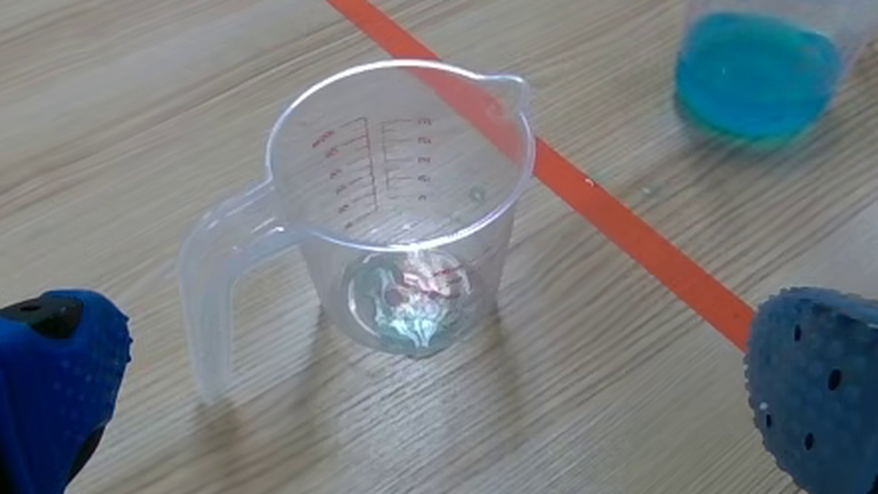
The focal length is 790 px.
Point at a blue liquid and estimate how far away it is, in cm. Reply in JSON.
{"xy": [757, 76], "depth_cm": 36.0}
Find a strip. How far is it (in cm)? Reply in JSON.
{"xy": [691, 283], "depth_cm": 33.9}
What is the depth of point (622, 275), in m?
0.343
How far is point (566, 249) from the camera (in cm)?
35.4
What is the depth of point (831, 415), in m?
0.088
